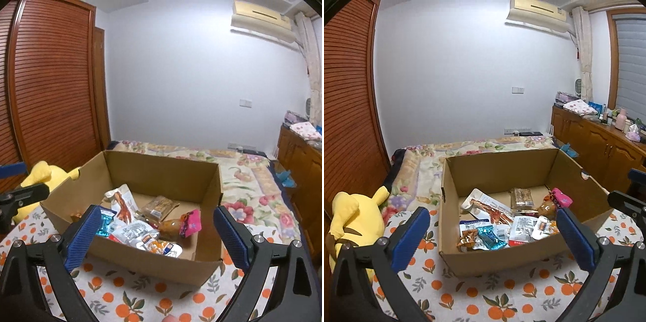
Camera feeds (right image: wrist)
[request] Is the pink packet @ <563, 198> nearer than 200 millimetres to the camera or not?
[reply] no
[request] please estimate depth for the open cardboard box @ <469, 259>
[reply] about 164 millimetres
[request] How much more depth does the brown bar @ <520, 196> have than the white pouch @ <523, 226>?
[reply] about 77 millimetres
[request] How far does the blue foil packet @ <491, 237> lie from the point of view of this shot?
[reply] about 267 millimetres
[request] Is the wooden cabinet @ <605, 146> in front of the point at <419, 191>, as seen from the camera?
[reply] no
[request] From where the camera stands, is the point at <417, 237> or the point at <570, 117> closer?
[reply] the point at <417, 237>
